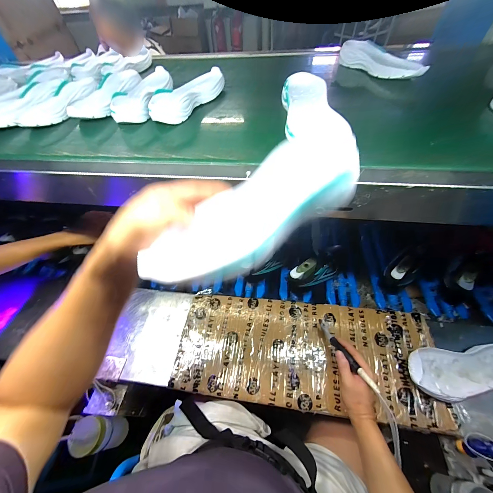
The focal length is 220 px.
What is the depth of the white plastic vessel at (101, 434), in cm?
55.1
